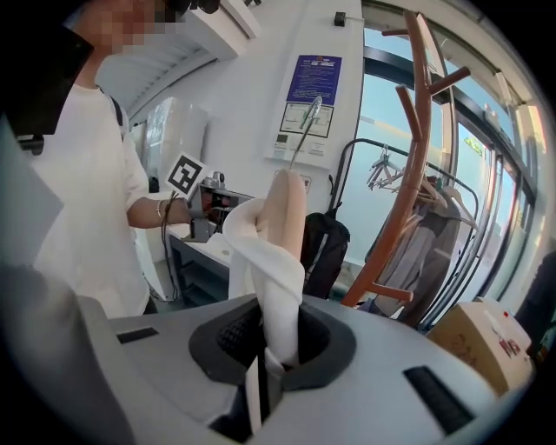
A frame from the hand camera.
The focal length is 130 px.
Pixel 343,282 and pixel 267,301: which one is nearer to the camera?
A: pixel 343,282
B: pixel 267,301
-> B
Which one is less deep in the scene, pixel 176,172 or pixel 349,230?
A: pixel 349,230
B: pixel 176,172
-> B
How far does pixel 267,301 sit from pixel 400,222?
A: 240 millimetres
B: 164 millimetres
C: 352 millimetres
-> A
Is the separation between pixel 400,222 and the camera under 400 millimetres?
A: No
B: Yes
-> B
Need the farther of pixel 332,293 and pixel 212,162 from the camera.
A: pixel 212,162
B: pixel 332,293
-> B
